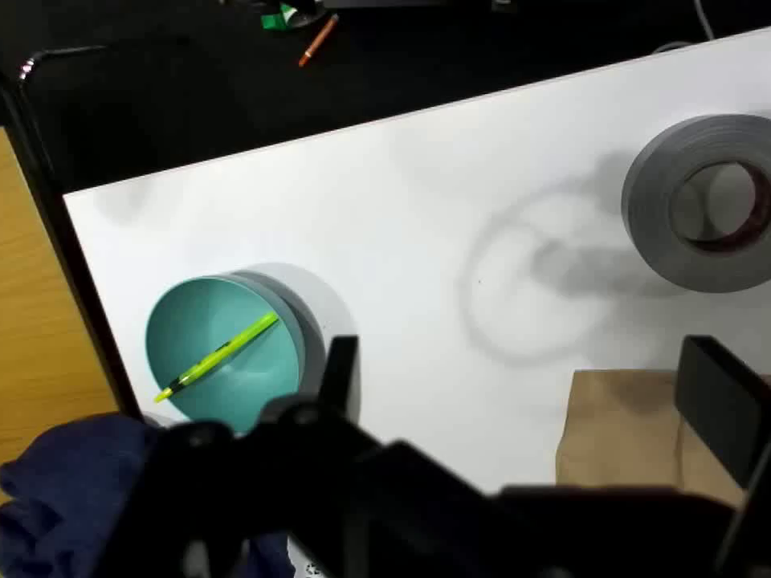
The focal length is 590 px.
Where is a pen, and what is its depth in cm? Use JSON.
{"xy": [218, 357], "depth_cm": 63.4}
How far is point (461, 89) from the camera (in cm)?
132.0
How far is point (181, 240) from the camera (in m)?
0.63
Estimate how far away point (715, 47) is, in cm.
49.5
